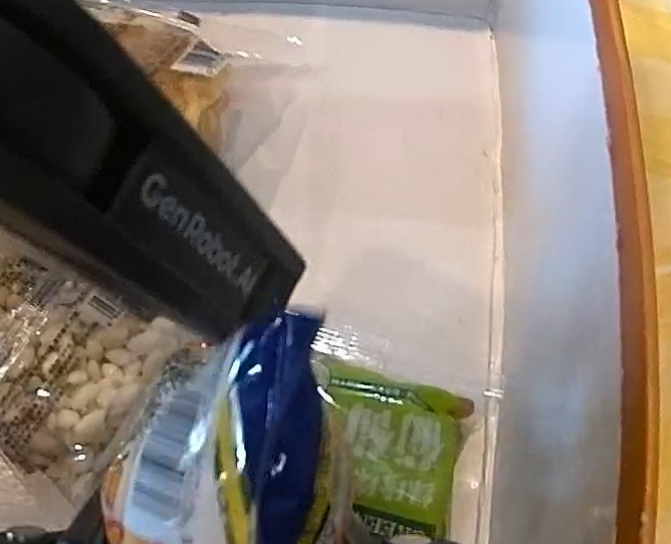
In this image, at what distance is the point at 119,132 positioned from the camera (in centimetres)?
6.9

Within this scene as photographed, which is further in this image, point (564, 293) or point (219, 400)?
point (564, 293)

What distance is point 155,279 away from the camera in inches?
3.22

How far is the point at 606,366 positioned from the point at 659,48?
0.195 meters

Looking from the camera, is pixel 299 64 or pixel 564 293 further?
pixel 299 64

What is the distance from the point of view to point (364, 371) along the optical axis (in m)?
0.205

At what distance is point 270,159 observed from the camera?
0.809 ft

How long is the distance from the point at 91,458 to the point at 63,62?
6.27 inches

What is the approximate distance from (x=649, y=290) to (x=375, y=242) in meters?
0.125

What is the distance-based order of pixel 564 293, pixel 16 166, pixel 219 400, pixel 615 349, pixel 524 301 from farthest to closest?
pixel 524 301 > pixel 564 293 > pixel 615 349 > pixel 219 400 > pixel 16 166

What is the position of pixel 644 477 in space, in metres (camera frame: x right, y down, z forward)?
(0.049, 0.030, 0.107)

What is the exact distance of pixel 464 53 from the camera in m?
0.262

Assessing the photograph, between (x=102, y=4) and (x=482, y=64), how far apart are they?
0.465 ft

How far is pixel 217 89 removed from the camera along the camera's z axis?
0.735 ft

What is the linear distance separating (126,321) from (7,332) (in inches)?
1.38

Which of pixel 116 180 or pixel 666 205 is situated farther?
pixel 666 205

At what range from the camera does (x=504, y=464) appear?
0.201 m

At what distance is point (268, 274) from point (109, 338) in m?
0.121

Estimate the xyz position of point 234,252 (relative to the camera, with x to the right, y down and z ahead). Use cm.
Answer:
(-1.2, -0.2, 9.1)

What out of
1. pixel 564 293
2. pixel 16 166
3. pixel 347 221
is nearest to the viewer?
pixel 16 166

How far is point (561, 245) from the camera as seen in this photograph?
0.175 meters

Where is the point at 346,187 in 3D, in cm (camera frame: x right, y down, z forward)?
(0.4, -2.7, 24.3)

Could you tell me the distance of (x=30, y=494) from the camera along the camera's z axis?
0.203 m
